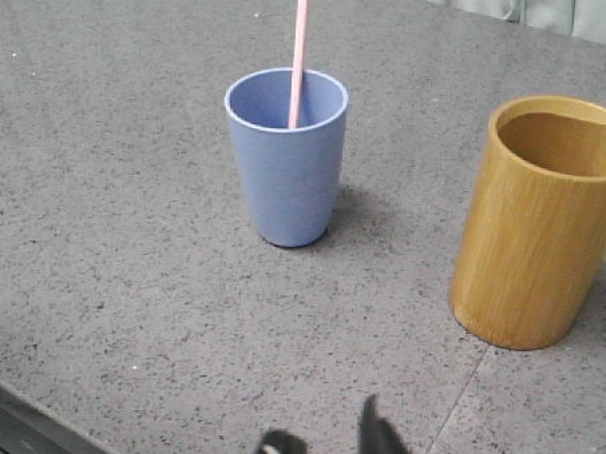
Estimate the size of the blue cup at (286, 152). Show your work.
True size ≈ 12.1 cm
Endpoints: (286, 68), (286, 246)
Size in the image = 246 - 68 = 178 px
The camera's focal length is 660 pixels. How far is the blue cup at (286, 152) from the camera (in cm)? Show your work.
Depth = focal length * true size / size in the image = 660 * 12.1 / 178 = 44.9 cm
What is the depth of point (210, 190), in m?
0.528
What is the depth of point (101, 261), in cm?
46.9
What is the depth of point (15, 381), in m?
0.395
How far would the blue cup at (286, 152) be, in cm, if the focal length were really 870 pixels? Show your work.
Depth = focal length * true size / size in the image = 870 * 12.1 / 178 = 59.1 cm
